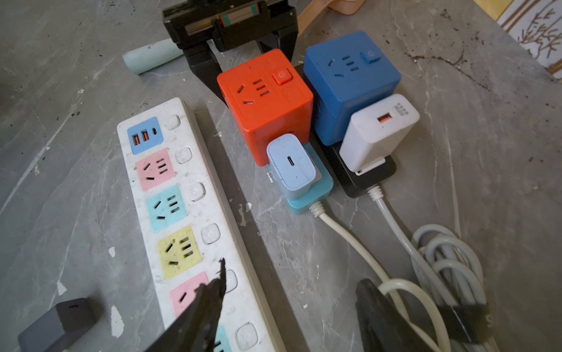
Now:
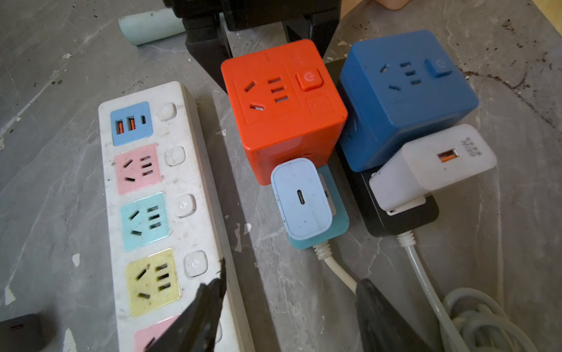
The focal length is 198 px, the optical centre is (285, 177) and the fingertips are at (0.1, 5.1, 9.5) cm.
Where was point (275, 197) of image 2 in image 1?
[272, 165]
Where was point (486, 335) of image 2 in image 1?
[440, 251]
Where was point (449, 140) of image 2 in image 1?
[385, 107]
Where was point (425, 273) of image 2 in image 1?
[393, 218]
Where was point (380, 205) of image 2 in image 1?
[349, 168]
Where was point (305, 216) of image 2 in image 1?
[296, 173]
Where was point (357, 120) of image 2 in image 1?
[319, 103]
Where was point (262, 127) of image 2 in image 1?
[254, 114]
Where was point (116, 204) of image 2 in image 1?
[142, 199]
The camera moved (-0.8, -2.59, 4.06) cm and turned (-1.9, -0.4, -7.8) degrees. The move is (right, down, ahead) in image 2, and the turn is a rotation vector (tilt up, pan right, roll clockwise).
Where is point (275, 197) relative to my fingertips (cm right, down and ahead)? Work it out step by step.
Match in image 1: (272, 165)
Lens distortion: small
Corrected for the turn = (272, 165) rotated by (1.9, 0.4, 7.8) degrees = (276, 157)
Parallax in y = 157 - 197 = -40 px
Pixels from centre = 157 - 177 = -20 px
Depth = (focal length * move down - pixels from centre * move ahead) / parallax = (198 * (-2.59) - (-20) * 4.06) / (-40) = (-512.82 - (-81.2)) / (-40) = -431.62 / (-40) = 10.8 cm
Right of the camera = (x - centre x) * depth / focal length = (275 - 285) * 10.8 / 198 = -0.5 cm
Down from the camera = (y - centre y) * depth / focal length = (197 - 177) * 10.8 / 198 = 1.1 cm
Offset = (right, down, depth) - fingertips = (-0.5, 1.1, 10.8) - (0.1, 5.1, 9.5) = (-0.6, -4.0, 1.3) cm
Between the fingers? no
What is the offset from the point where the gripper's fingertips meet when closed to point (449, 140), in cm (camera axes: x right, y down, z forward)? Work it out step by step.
Match in image 1: (385, 107)
Lens distortion: small
Corrected for the turn = (385, 107) rotated by (1.9, 0.4, 7.8) degrees = (397, 114)
Parallax in x = 397 - 449 = -52 px
Pixels from centre = 397 - 285 = 112 px
Depth = (focal length * move right - pixels from centre * move ahead) / parallax = (198 * (-0.8) - 112 * 4.06) / (-52) = (-158.4 - 454.72) / (-52) = -613.12 / (-52) = 11.8 cm
Right of the camera ~ 9.8 cm
Down from the camera ~ -2.0 cm
Offset = (right, down, depth) - fingertips = (9.8, -2.0, 11.8) - (0.1, 5.1, 9.5) = (9.7, -7.1, 2.3) cm
Between the fingers? no
